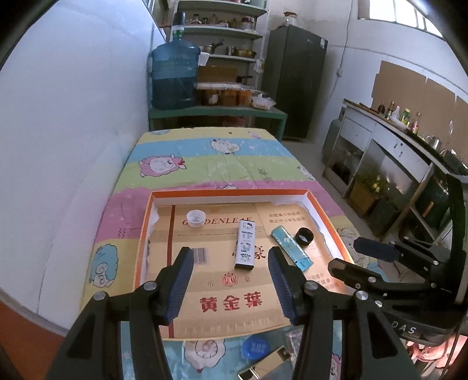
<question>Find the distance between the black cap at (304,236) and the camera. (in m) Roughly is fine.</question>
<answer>0.28 meters</answer>
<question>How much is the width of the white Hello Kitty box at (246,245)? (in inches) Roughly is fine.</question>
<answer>1 inch</answer>
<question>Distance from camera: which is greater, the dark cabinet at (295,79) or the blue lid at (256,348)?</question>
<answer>the dark cabinet</answer>
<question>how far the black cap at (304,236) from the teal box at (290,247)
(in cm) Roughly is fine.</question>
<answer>5 centimeters</answer>
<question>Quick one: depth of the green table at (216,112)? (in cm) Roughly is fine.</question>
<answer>89 centimeters</answer>
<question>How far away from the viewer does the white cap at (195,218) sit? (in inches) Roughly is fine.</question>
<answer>11 inches</answer>
